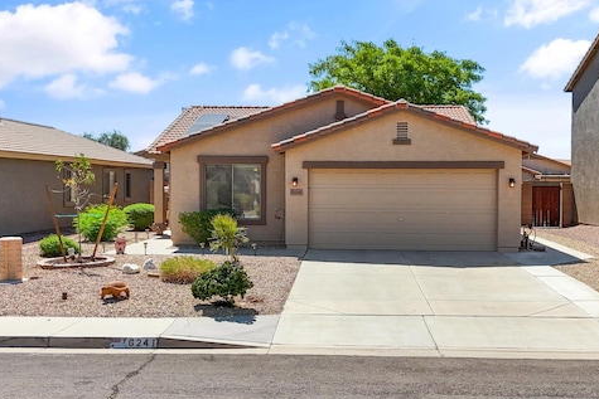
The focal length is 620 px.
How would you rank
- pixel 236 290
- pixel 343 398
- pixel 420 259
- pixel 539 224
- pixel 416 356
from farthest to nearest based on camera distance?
pixel 539 224 > pixel 420 259 > pixel 236 290 > pixel 416 356 > pixel 343 398

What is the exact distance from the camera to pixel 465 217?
16626mm

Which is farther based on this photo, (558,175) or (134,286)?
(558,175)

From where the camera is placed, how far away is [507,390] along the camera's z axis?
20.3 feet

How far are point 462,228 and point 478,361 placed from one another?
9684 millimetres

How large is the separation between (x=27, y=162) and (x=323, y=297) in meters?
15.6

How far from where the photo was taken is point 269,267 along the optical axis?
1381cm

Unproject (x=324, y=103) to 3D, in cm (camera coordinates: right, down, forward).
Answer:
(76, -287, 1859)

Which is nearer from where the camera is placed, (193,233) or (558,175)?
(193,233)

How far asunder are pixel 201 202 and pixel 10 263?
6.75 metres

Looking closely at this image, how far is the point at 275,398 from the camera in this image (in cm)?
595

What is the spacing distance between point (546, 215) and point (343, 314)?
2010 cm

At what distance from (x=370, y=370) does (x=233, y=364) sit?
5.14 feet

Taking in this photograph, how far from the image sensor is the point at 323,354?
7651mm

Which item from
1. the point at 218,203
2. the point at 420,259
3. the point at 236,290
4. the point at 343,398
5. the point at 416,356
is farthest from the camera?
the point at 218,203

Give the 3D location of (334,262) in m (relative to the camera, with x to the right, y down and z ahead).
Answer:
(0.84, 1.50, 14.74)

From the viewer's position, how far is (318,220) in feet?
55.9

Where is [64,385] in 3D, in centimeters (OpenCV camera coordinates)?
(-236, 188, 633)

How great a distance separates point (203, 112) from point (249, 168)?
22.2ft

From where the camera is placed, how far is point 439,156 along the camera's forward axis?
16.4 meters

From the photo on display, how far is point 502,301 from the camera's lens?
415 inches

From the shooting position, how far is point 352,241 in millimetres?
16908
